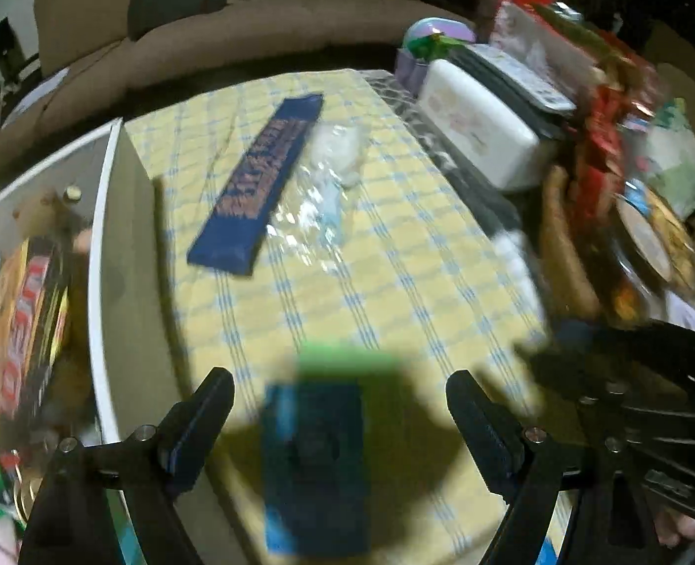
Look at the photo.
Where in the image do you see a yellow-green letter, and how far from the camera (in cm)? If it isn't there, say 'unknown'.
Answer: unknown
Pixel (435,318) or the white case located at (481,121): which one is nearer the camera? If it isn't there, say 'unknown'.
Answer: pixel (435,318)
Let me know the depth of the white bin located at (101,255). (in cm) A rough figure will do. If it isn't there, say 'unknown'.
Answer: 12
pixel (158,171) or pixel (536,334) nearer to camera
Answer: pixel (536,334)
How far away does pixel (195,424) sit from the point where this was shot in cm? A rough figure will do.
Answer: 7
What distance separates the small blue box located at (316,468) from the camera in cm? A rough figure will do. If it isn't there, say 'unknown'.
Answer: 18
